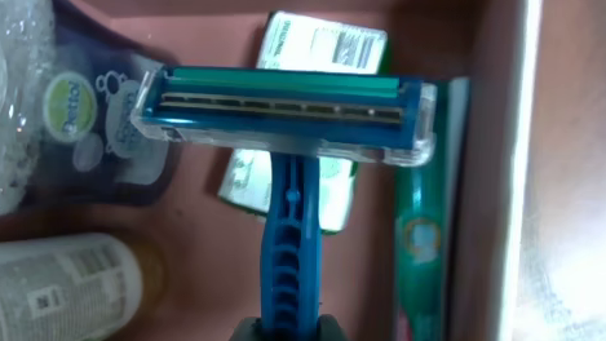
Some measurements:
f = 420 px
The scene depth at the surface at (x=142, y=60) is 0.182 m.
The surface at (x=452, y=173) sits 0.178 m from the camera.
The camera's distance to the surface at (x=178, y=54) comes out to 0.219 m.
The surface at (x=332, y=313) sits 0.200 m from the camera.
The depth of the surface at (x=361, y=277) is 0.198 m.
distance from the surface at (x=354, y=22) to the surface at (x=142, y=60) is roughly 0.098 m
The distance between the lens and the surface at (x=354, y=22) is 0.201 m.
